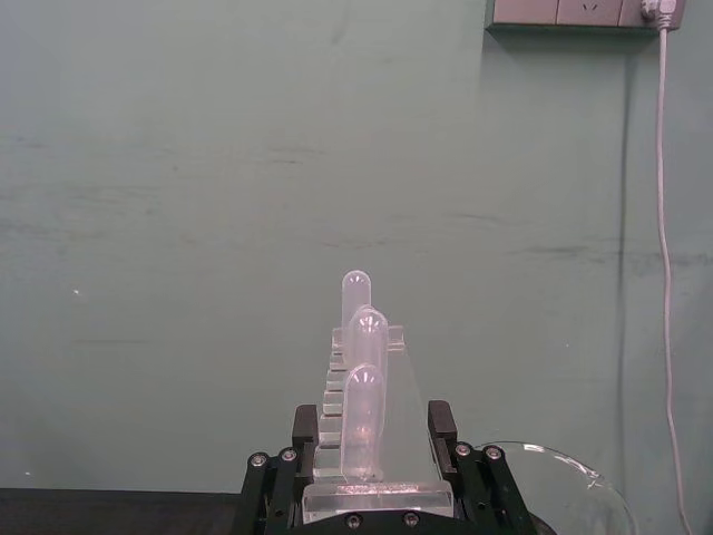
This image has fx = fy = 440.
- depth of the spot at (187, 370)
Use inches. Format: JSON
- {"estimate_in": 30.0}
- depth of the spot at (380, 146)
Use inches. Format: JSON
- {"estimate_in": 25.7}
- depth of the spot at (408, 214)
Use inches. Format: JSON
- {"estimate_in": 26.8}
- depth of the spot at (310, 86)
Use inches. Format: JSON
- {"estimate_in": 24.8}
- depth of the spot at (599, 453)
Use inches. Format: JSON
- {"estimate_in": 32.9}
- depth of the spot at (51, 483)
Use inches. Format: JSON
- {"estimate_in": 32.1}
